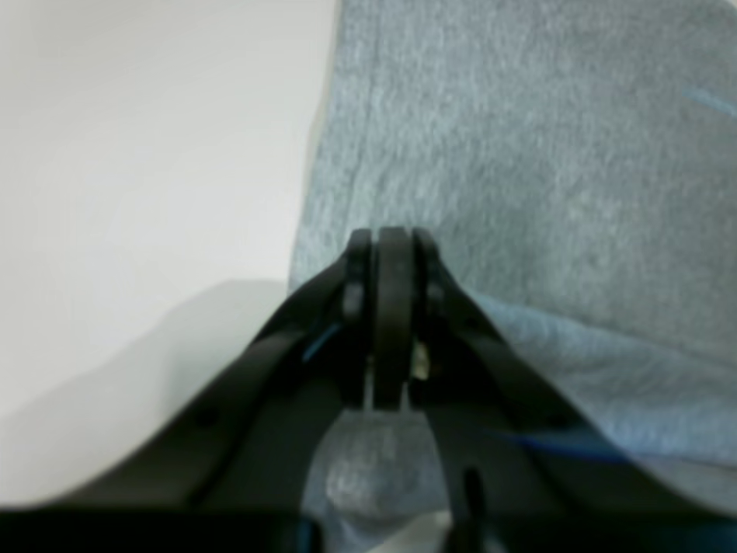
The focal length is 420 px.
1. Does point (155, 412) sit beyond the 30 cm mark from the camera?
no
2. Of the two, point (100, 55) and point (396, 290), which one is farther back?
point (100, 55)
3. What's the depth of point (227, 265) in this frame? (Unit: centimeters) Just the number.
15.4
4. Find the distance between point (551, 224) and the camera. (Unit: centimeters) Just the number.
20.9
5. How far does point (520, 313) lie from the point of view of this shot? (Unit: centimeters) Just the number.
19.3
6. Judging from the image, how far is point (155, 412) from point (304, 40)? (Unit: centimeters) Just the number.
15.3
7. Say whether point (304, 40) is located less than 9 cm from the camera that shot this.
no
